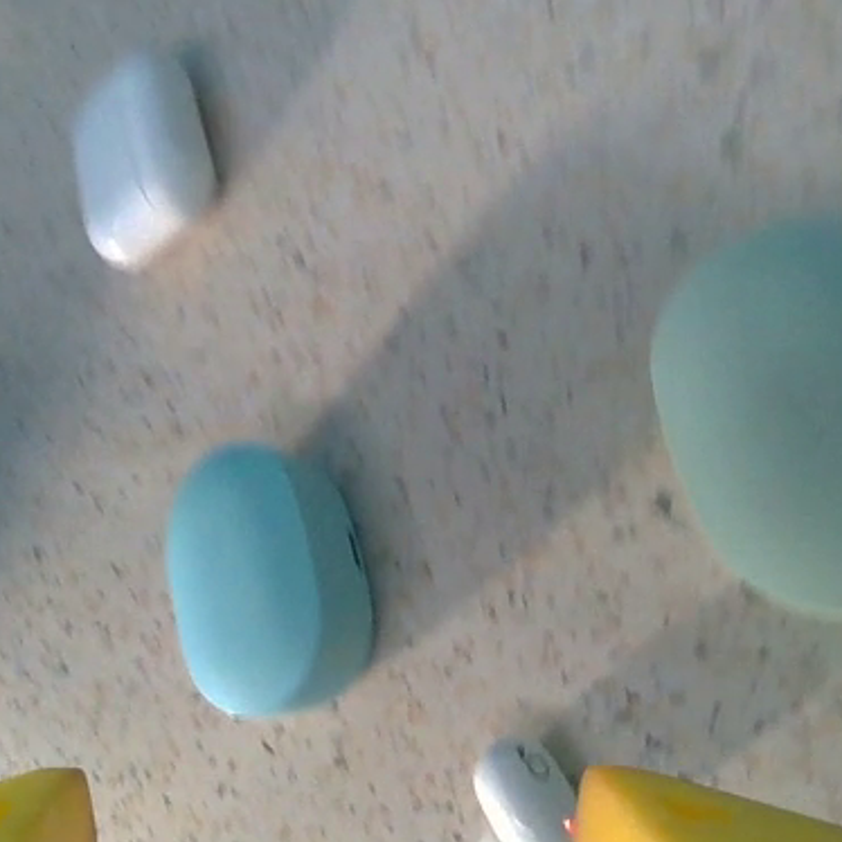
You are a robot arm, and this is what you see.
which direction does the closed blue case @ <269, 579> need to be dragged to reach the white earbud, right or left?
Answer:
right
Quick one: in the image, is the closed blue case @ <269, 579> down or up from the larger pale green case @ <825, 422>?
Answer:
down
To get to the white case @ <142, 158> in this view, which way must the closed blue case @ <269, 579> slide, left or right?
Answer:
left
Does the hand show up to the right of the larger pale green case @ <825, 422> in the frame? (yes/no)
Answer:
no
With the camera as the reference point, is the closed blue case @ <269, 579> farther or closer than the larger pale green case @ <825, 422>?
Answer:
farther
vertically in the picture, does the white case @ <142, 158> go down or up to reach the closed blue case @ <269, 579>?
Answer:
down
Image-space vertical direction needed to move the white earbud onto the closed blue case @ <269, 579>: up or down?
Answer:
up
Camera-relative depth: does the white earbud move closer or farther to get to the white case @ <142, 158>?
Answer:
farther
